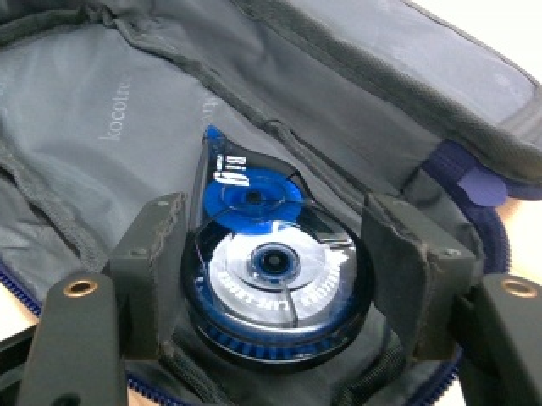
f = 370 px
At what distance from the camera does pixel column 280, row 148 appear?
15.5 centimetres.

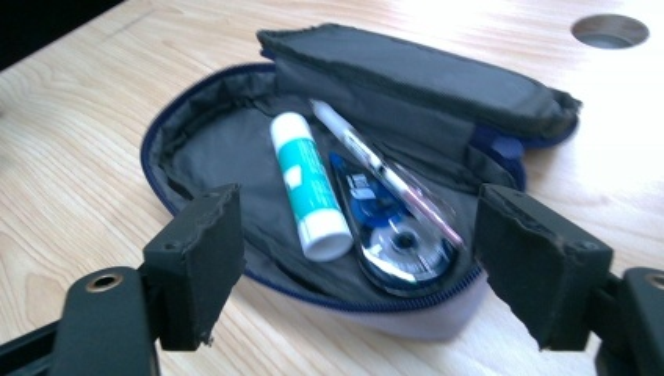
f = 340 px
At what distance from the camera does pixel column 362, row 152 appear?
20.6 centimetres.

